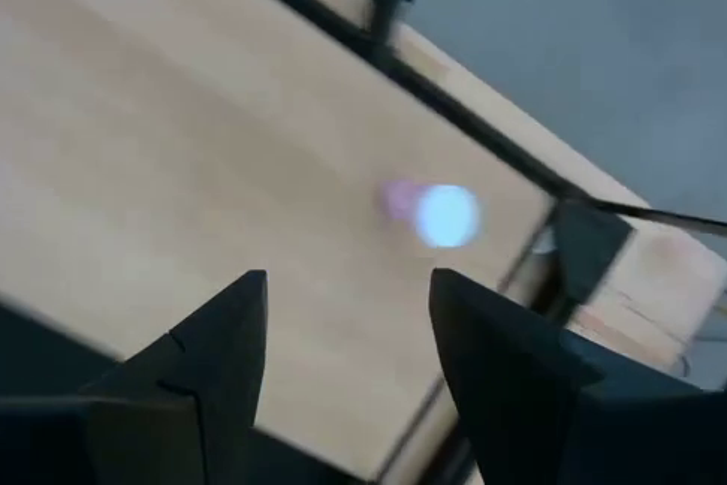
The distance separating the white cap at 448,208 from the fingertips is 10.9 cm.
